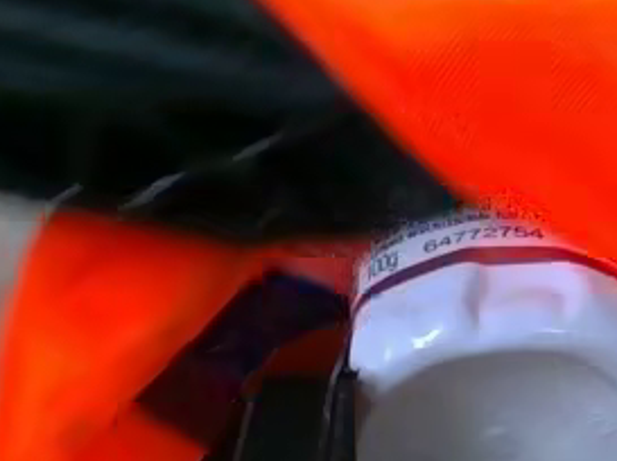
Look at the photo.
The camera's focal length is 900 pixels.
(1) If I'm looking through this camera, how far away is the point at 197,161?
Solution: About 83 mm.
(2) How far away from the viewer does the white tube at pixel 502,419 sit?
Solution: Approximately 77 mm.
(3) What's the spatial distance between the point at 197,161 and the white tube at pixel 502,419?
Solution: Roughly 36 mm in a straight line.
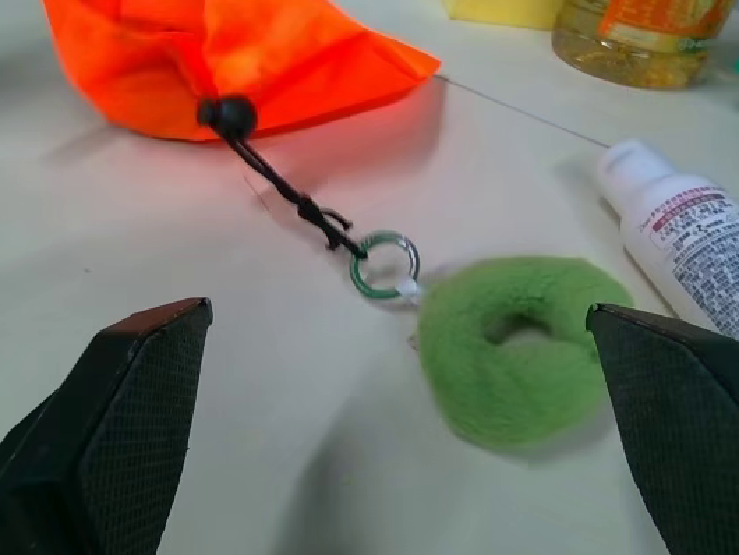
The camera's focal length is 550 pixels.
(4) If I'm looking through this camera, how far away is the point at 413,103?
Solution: About 293 mm.
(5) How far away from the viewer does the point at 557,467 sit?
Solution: Approximately 143 mm.
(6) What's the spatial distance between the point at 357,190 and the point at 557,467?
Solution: Roughly 127 mm in a straight line.
